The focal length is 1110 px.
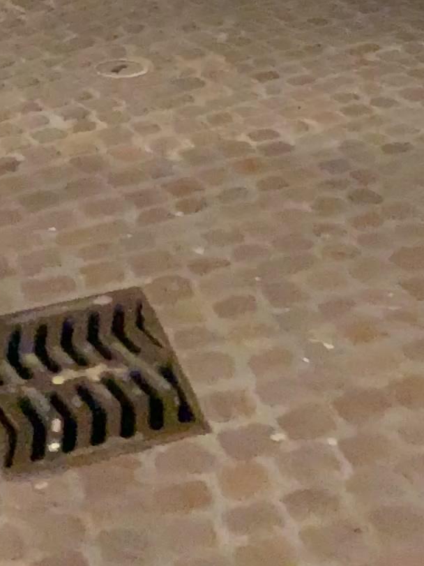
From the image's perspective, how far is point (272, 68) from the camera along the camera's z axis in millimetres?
3636

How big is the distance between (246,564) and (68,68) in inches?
89.4

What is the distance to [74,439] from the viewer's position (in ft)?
6.79

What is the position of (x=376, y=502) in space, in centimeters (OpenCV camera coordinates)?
(27, 36, 188)

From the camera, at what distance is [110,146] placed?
3129 mm

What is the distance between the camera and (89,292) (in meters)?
2.50

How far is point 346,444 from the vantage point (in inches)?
79.2

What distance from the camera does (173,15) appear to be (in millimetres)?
4134

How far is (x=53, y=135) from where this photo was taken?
3.19 m

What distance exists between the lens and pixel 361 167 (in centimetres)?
298

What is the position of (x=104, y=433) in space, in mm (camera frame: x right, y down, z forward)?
(-194, 272, 2080)

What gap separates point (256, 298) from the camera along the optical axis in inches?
96.4

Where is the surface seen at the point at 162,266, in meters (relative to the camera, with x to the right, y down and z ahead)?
(-0.11, -0.04, 2.58)
